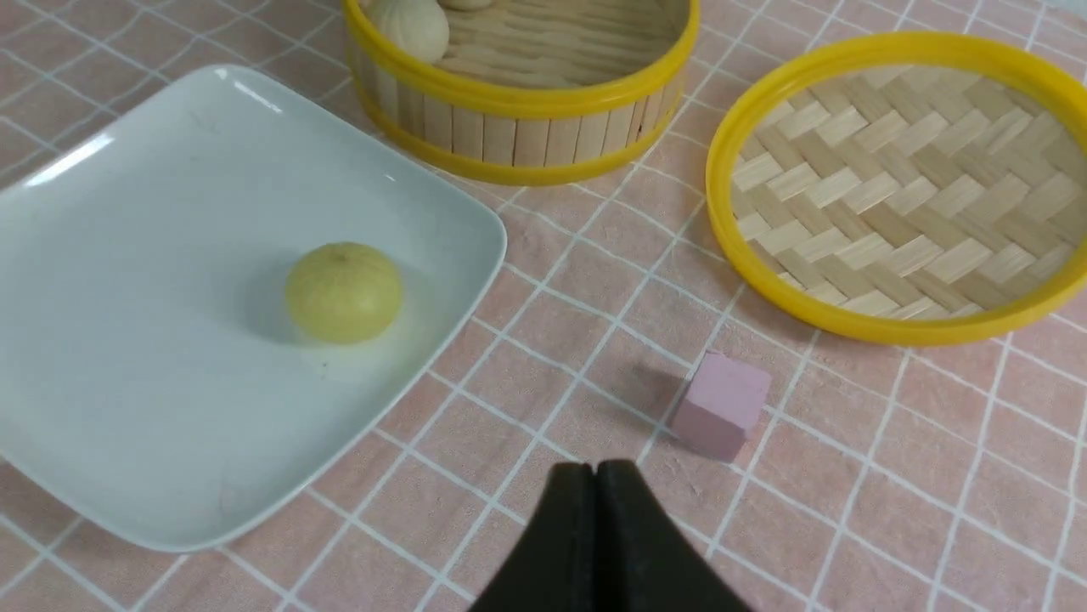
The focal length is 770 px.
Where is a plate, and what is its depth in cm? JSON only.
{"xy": [183, 413], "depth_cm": 37.0}
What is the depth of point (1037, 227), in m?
0.429
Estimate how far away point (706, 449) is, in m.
0.383
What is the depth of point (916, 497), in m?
0.384
